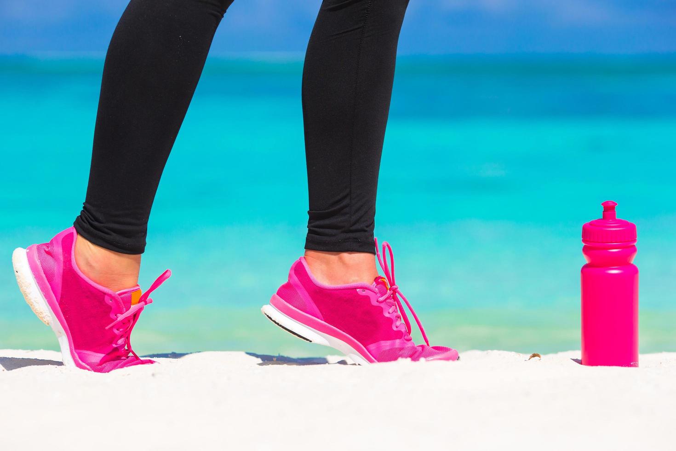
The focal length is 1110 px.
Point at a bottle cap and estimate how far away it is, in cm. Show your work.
Position in the image: (609, 227)
Endpoints: (582, 228), (635, 226)
Span in the image = √((635 − 582)² + (228 − 226)²) = 53 px
Actual span ≈ 6.6 cm
Distance = focal length × actual span ÷ span in the image = 1110 × 6.6 ÷ 53 = 138.2 cm
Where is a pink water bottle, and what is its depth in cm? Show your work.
Position in the image: (610, 291)
Endpoints: (608, 200), (610, 365)
Span in the image = √((610 − 608)² + (365 − 200)²) = 165 px
Actual span ≈ 20.5 cm
Distance = focal length × actual span ÷ span in the image = 1110 × 20.5 ÷ 165 = 137.9 cm
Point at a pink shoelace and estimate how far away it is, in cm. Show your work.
Position in the image: (396, 292)
Endpoints: (376, 238), (427, 345)
Span in the image = √((427 − 376)² + (345 − 238)²) = 119 px
Actual span ≈ 15.3 cm
Distance = focal length × actual span ÷ span in the image = 1110 × 15.3 ÷ 119 = 142.7 cm
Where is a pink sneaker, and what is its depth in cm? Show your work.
Position in the image: (352, 315)
Endpoints: (274, 294), (457, 351)
Span in the image = √((457 − 274)² + (351 − 294)²) = 192 px
Actual span ≈ 24.1 cm
Distance = focal length × actual span ÷ span in the image = 1110 × 24.1 ÷ 192 = 139.3 cm
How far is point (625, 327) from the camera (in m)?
1.374
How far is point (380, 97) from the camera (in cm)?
137.4
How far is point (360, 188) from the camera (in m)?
1.369
